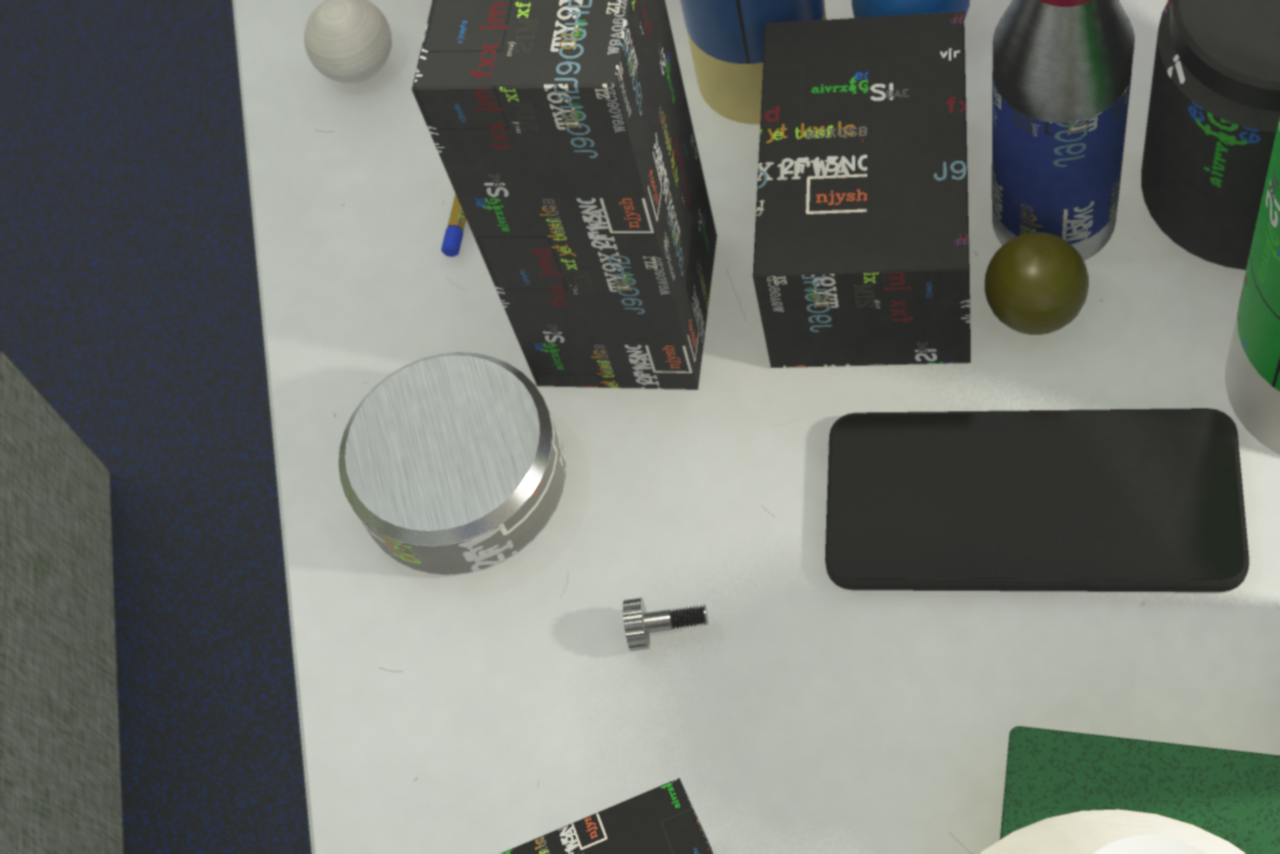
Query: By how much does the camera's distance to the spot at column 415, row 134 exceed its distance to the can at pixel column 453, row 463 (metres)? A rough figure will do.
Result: 0.13m
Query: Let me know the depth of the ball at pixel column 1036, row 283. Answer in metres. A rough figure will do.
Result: 0.68m
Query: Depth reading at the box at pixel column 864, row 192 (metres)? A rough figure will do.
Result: 0.68m
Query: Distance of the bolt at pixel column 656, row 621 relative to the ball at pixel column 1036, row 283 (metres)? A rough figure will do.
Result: 0.19m
